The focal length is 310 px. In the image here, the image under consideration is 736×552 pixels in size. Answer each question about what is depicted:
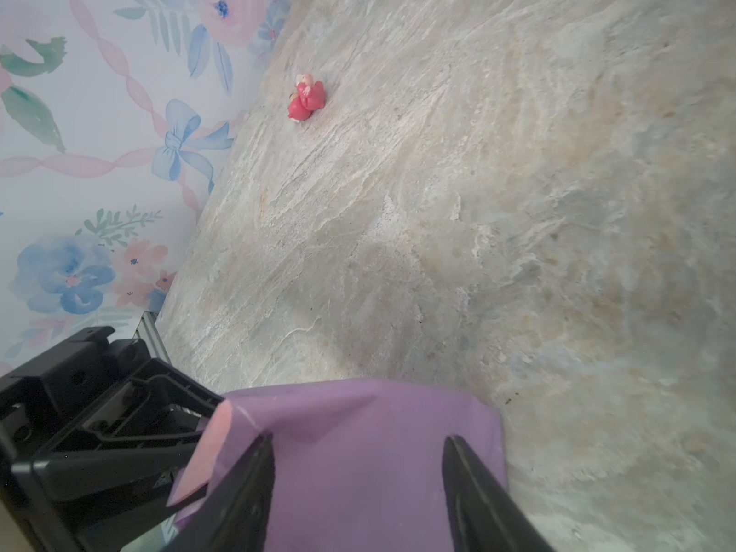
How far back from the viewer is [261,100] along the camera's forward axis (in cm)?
56.9

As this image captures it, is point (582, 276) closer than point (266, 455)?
No

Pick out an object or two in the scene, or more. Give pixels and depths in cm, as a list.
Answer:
- small red-pink toy (306,98): 41.7 cm

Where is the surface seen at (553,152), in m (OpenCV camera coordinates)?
(0.141, -0.088, 0.240)

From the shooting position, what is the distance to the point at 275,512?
3.56 inches

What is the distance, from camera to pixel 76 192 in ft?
1.696

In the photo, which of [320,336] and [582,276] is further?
[320,336]

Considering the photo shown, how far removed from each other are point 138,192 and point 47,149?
0.132 m

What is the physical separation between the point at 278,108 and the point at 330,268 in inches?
12.87

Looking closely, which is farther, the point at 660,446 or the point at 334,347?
the point at 334,347

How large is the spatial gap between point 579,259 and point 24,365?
0.318 metres

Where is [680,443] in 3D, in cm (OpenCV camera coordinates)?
(16.3, 8.2, 16.7)

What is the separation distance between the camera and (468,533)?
0.257ft

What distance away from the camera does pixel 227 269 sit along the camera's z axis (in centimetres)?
49.1

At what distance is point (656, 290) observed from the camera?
0.612 feet

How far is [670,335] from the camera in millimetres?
178

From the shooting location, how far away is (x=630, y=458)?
0.175m

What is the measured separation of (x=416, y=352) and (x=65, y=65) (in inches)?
25.87
